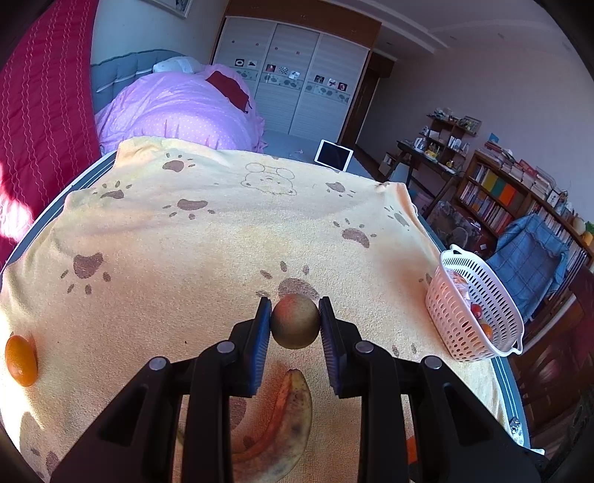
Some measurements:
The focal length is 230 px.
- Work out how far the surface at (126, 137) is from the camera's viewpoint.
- about 783 mm
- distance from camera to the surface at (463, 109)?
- about 1955 mm
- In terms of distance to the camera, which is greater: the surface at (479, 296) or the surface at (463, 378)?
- the surface at (479, 296)
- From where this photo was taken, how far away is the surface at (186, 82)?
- about 959 mm
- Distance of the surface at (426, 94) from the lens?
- about 2661 mm
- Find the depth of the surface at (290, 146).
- about 1974 mm
